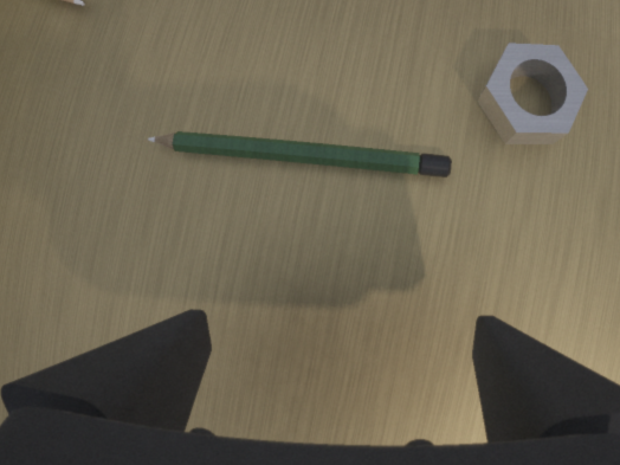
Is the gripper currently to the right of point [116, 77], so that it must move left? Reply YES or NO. YES.
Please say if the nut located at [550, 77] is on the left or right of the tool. From what I can see, right.
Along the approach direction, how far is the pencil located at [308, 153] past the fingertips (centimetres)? Around 4.9 centimetres forward.
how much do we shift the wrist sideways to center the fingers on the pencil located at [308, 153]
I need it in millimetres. From here, 13 millimetres to the left.
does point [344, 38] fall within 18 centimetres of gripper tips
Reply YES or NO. YES.
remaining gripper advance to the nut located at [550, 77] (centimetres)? It's 5.9 centimetres.
